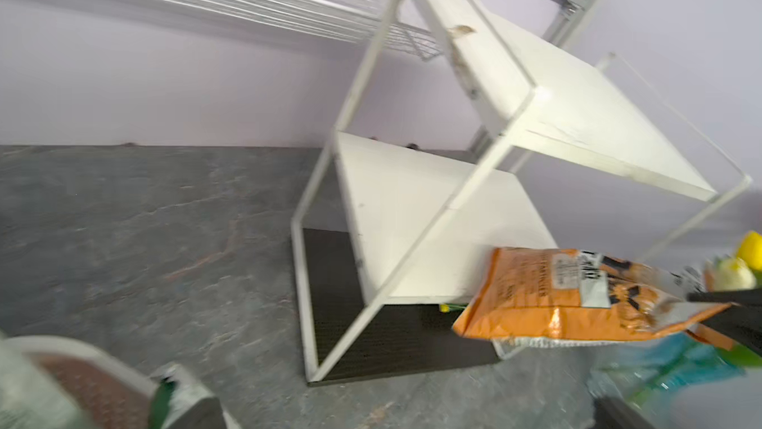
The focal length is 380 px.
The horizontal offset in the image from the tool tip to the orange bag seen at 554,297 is 11.5 centimetres to the right.
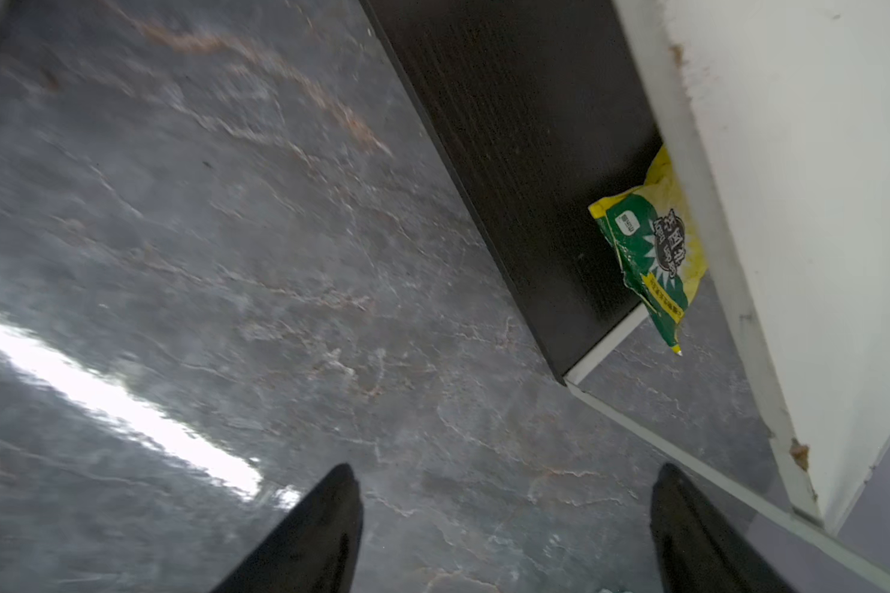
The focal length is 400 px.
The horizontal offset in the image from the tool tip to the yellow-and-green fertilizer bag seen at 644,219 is 9.4 centimetres to the right.
